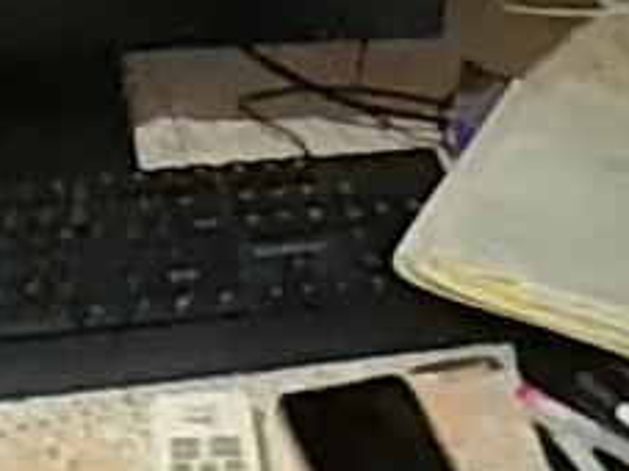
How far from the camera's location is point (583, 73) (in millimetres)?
1187

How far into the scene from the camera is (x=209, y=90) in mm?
1113

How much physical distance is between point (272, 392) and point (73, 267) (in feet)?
0.443

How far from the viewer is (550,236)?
3.172 ft

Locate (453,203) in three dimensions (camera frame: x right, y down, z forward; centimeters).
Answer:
(8.1, -1.9, 97.4)

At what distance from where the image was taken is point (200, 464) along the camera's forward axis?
0.850 m

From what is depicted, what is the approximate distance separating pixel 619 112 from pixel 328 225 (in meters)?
0.238

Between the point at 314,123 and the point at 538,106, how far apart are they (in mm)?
150

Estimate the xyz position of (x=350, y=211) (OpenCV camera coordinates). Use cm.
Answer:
(2.1, -1.4, 99.4)

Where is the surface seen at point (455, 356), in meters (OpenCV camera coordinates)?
(0.080, 0.069, 0.950)

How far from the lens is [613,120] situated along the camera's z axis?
1089 mm

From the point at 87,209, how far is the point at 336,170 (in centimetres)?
16.4

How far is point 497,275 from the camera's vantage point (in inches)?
35.24

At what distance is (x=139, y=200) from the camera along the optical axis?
970 mm

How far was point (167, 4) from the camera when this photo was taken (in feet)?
3.369

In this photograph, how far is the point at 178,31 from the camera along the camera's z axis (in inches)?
40.58
